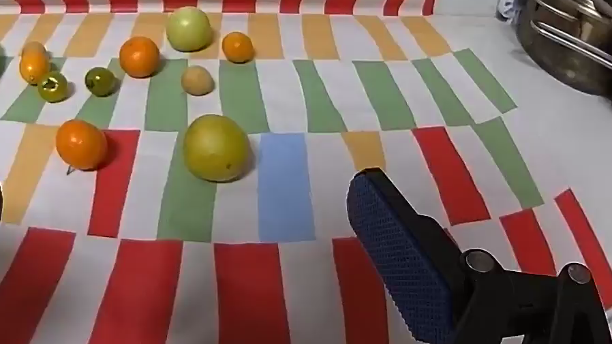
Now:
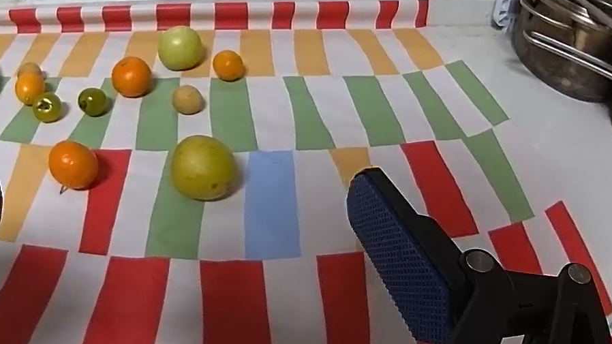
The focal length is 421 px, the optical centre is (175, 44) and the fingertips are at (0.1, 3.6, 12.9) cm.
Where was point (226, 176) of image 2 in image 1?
[240, 156]
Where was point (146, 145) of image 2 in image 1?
[155, 125]
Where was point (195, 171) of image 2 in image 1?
[209, 151]
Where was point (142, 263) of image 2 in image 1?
[153, 246]
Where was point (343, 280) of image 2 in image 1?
[359, 263]
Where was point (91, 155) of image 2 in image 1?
[100, 135]
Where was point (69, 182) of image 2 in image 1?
[77, 163]
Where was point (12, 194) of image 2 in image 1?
[16, 176]
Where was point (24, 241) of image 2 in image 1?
[29, 223]
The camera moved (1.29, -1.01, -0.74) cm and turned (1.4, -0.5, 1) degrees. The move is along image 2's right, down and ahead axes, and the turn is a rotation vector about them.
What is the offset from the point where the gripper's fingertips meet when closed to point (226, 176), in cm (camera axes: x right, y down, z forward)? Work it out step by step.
In image 1: (240, 156)
Lens distortion: small
Without the rotation = (240, 156) rotated by (-1.4, 0.5, -1) degrees = (246, 166)
Disparity in x = 246 - 226 = 20 px
Pixels from centre = 246 - 175 = 71 px
Depth = (focal length × move right - pixels from centre × move ahead) / disparity = (421 × 1.29 - 71 × (-0.74)) / 20 = (543.09 - (-52.54)) / 20 = 595.63 / 20 = 29.8 cm
Right of the camera ≈ 3.8 cm
Down from the camera ≈ 9.7 cm
From the fingertips = (right, down, depth) - fingertips = (3.8, 9.7, 29.8) - (0.1, 3.6, 12.9) = (3.7, 6.1, 16.9) cm
Would the fingertips close on that exact spot? no
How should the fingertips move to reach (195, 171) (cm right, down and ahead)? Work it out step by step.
In image 1: (209, 151)
Lens distortion: small
Without the rotation = (209, 151) rotated by (-1.4, 0.5, -1) degrees = (215, 161)
Disparity in x = 215 - 195 = 20 px
Pixels from centre = 215 - 175 = 40 px
Depth = (focal length × move right - pixels from centre × move ahead) / disparity = (421 × 1.29 - 40 × (-0.74)) / 20 = (543.09 - (-29.6)) / 20 = 572.69 / 20 = 28.6 cm
Right of the camera ≈ 1.4 cm
Down from the camera ≈ 8.9 cm
From the fingertips = (right, down, depth) - fingertips = (1.4, 8.9, 28.6) - (0.1, 3.6, 12.9) = (1.3, 5.3, 15.7) cm
Would the fingertips close on that exact spot? no
